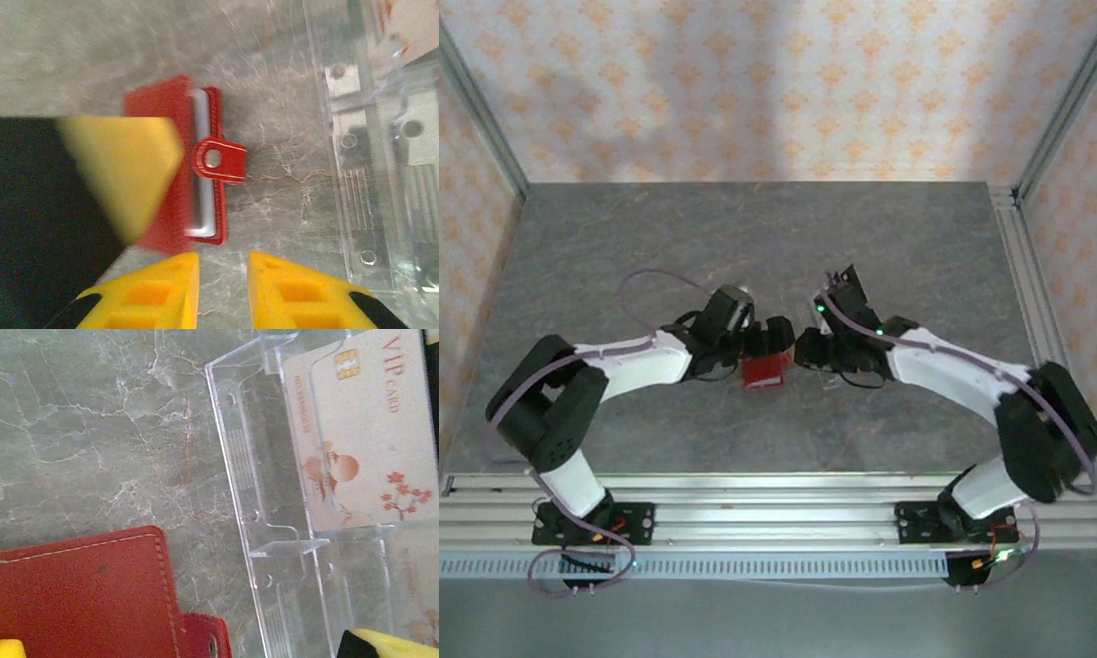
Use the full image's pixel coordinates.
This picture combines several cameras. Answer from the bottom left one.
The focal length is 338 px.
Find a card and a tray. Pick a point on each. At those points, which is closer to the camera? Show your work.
Card: pixel (368, 428), depth ≈ 15.2 cm
Tray: pixel (250, 487), depth ≈ 18.2 cm
Depths: 15.2 < 18.2
Closer: card
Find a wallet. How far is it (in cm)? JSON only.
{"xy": [52, 615], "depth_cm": 9.8}
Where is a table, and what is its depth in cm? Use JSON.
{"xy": [34, 420], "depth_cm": 12.1}
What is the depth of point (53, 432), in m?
0.125
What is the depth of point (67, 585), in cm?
10.1
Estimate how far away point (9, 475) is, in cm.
11.6
